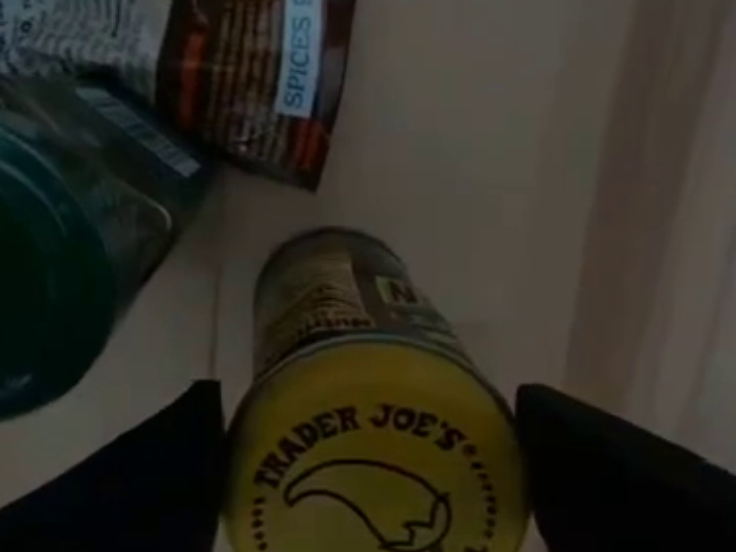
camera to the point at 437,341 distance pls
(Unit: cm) The point at 437,341 sits about 10.1 cm away.
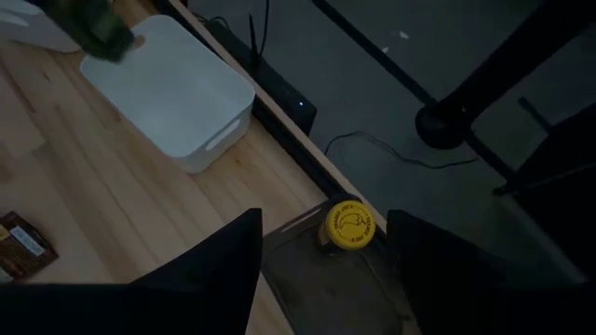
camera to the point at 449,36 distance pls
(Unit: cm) The point at 449,36 sits about 171.2 cm away.
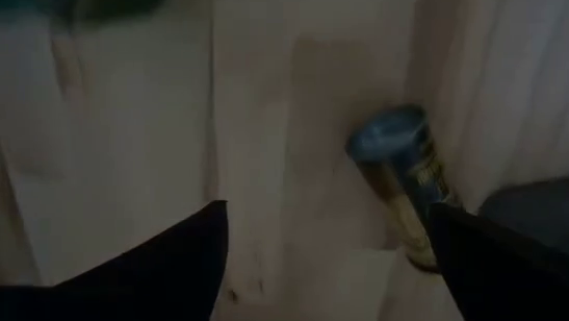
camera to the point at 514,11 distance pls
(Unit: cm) The point at 514,11 sits about 18.3 cm away.
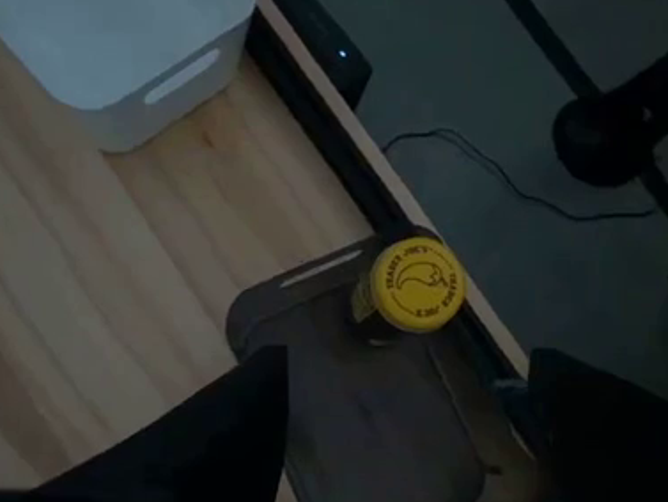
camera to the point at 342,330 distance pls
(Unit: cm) The point at 342,330 sits about 39.6 cm away.
